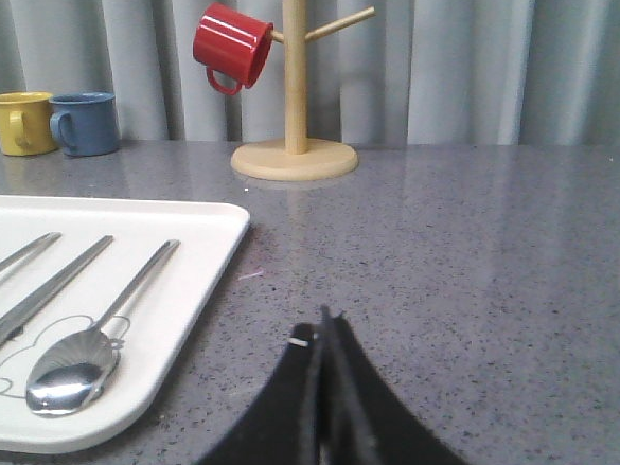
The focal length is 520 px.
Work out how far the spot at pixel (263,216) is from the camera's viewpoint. 45.8 centimeters
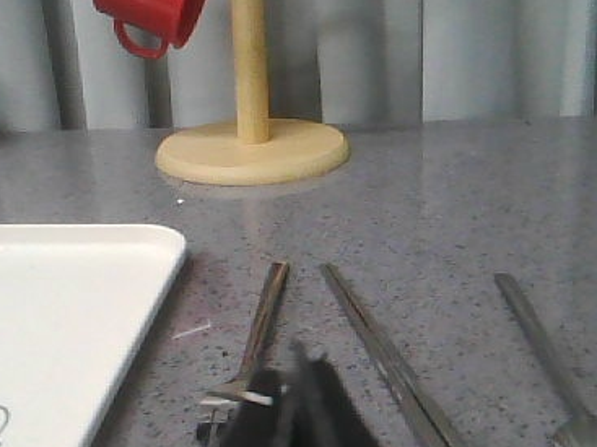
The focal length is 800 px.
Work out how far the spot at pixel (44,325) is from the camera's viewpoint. 37.0 centimeters
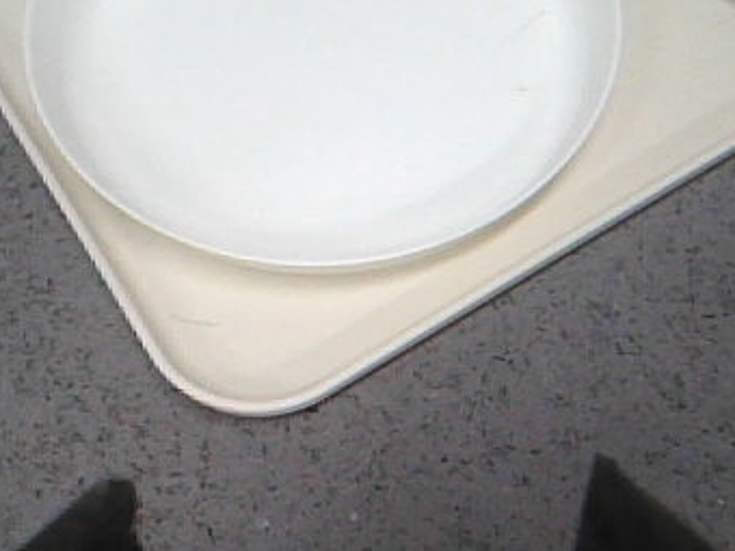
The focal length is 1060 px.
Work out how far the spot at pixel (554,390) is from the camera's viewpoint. 29.4 centimeters
